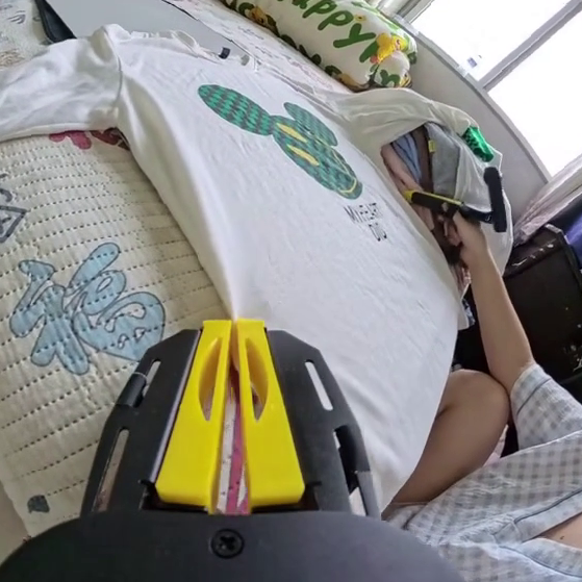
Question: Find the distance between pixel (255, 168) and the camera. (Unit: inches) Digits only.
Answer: 11.4

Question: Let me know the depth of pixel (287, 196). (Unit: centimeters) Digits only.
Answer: 29.7

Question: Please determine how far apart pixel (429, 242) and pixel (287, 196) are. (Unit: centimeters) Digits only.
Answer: 37.2

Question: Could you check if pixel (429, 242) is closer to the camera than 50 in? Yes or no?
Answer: yes

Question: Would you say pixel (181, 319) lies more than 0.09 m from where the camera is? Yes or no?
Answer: yes

